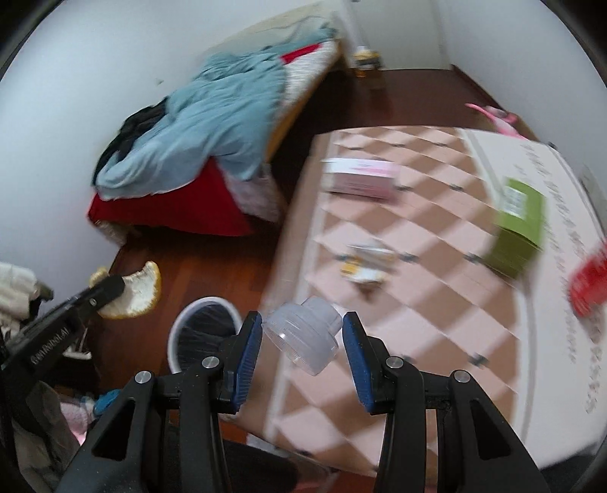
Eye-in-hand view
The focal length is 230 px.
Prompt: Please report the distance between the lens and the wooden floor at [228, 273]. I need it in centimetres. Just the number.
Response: 96

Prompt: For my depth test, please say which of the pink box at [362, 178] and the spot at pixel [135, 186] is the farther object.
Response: spot at pixel [135, 186]

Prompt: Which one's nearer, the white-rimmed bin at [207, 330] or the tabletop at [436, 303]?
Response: tabletop

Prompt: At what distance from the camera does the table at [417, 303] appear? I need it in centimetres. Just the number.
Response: 23

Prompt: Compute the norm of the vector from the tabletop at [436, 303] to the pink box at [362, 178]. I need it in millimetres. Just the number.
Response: 189

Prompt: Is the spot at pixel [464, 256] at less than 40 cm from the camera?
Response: Yes.

